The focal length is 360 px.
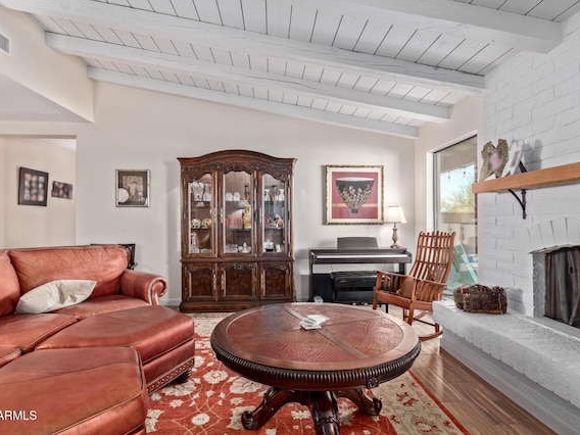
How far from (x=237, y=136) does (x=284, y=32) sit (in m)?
2.18

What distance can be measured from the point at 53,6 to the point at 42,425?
3014mm

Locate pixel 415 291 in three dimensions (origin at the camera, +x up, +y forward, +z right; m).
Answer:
(-0.69, 3.33, 1.16)

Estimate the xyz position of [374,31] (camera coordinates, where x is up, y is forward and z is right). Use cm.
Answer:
(136, 262, 61)

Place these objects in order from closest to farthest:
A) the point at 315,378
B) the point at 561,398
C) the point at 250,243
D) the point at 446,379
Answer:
the point at 315,378
the point at 561,398
the point at 446,379
the point at 250,243

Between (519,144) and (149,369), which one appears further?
(519,144)

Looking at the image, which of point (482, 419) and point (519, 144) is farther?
point (519, 144)

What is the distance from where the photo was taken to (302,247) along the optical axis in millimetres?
4906

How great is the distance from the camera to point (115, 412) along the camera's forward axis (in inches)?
54.3

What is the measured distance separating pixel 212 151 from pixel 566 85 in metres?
3.81

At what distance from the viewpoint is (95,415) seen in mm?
1314

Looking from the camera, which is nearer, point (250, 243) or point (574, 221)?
point (574, 221)

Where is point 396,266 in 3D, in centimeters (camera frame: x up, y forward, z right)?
(-65, 484, 144)

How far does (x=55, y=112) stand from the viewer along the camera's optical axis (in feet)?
14.1

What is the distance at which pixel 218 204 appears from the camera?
174 inches

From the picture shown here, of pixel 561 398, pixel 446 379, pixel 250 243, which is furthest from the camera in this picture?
pixel 250 243

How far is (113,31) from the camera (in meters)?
3.33

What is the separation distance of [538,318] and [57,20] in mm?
4689

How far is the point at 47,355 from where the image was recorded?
5.72ft

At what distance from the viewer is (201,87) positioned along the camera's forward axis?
4.56m

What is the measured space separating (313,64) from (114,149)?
3.07m

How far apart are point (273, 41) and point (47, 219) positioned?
4.99m

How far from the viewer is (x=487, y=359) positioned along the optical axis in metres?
2.49
